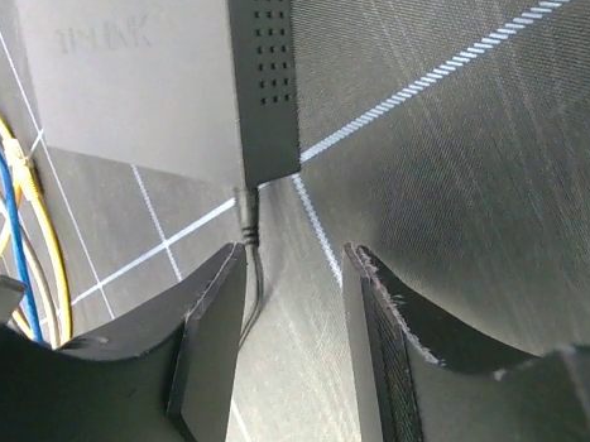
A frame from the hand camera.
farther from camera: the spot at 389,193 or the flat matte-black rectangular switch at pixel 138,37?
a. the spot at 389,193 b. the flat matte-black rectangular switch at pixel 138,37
b.
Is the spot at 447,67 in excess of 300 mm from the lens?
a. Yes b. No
b.
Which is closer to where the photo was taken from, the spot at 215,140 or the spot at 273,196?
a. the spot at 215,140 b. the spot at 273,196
a.
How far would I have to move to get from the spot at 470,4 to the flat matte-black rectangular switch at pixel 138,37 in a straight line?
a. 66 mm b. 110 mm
b.
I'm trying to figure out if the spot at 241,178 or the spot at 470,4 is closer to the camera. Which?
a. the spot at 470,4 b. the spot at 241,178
a.
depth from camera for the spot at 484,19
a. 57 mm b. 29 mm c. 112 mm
c.
